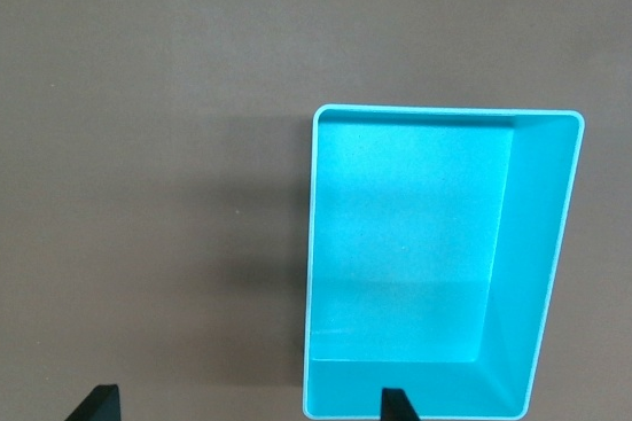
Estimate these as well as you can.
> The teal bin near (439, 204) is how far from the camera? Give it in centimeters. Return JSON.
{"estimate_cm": 50.8}
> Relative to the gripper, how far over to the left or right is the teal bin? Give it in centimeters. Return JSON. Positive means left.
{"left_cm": -19.3}
